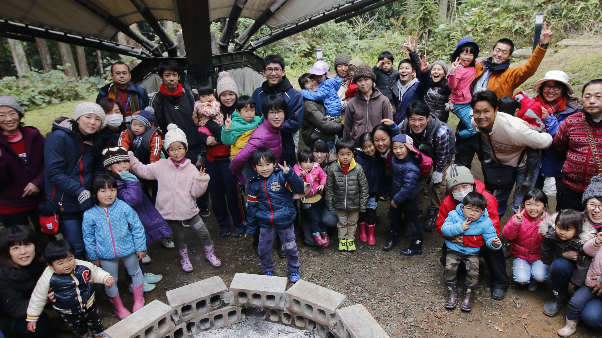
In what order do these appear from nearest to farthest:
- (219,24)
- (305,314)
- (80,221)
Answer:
(305,314) → (80,221) → (219,24)

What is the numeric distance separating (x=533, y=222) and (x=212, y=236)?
3838 mm

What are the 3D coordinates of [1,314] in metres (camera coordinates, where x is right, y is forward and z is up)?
(-2.60, 3.32, -1.27)

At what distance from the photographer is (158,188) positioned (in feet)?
13.9

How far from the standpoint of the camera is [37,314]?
309cm

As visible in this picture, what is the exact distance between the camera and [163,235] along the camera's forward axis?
4139 mm

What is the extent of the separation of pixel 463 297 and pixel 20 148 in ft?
15.2

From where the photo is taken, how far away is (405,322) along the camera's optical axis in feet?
11.5

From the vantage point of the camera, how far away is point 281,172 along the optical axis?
3949 mm

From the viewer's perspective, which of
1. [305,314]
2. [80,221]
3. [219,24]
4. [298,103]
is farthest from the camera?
[219,24]

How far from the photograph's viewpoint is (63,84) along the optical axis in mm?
12861

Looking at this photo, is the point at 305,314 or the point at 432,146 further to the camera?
the point at 432,146

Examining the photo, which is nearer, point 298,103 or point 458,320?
point 458,320

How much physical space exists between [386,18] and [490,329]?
16335mm

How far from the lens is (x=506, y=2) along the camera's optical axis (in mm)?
12313

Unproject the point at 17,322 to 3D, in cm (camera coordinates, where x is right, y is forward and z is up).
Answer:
(-246, 332, -134)

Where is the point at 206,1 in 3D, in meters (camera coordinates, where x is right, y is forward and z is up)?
(-1.05, 4.30, 1.85)

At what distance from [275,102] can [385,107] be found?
1.52 metres

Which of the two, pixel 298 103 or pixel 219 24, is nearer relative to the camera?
pixel 298 103

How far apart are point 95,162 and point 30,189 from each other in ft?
2.02

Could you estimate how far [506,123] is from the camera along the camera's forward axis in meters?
3.99

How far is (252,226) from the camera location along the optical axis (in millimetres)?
4739

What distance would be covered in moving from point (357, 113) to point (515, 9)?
1032 centimetres
